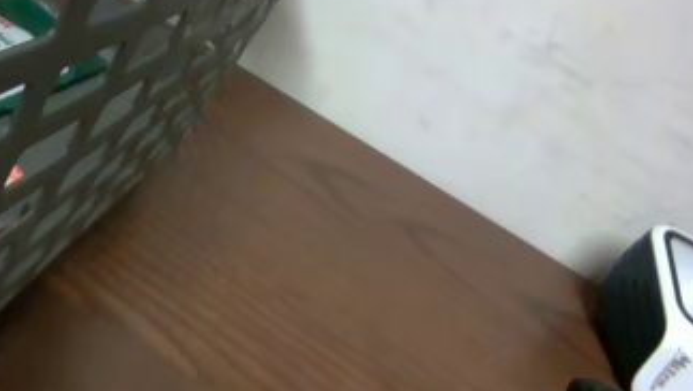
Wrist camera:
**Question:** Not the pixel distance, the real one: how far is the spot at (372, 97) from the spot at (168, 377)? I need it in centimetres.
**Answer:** 36.7 cm

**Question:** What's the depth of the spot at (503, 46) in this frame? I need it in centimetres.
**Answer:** 58.6 cm

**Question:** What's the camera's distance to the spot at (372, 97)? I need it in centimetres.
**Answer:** 62.0 cm

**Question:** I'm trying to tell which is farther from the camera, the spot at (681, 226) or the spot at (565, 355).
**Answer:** the spot at (681, 226)

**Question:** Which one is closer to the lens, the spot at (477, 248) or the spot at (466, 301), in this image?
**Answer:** the spot at (466, 301)

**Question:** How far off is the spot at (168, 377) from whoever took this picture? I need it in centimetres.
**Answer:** 31.0 cm

